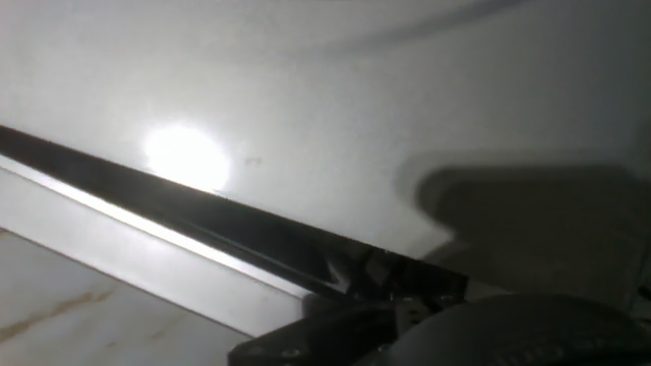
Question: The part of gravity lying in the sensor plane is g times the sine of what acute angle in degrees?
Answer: 3°.

